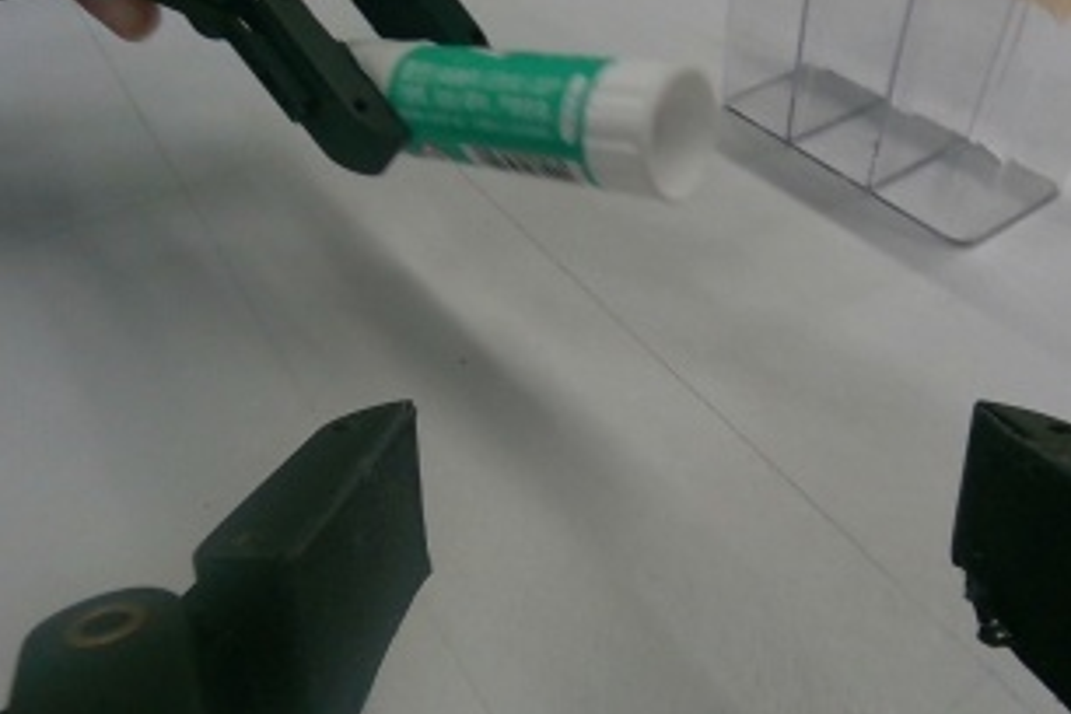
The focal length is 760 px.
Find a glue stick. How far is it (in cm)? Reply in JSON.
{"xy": [593, 120], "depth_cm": 15.1}
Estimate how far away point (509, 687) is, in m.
0.166
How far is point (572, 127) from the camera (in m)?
0.153
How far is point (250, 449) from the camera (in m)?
0.212
